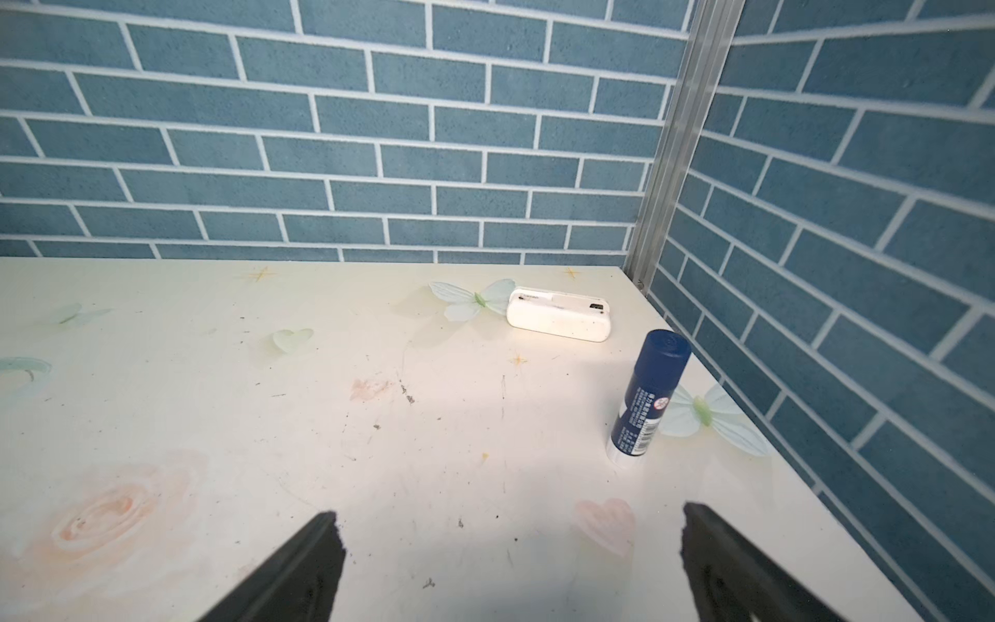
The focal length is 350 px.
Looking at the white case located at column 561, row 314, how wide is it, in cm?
Something like 4 cm.
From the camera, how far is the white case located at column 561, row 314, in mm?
Roughly 355 mm from the viewpoint.
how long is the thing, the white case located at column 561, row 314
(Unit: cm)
10 cm or so.
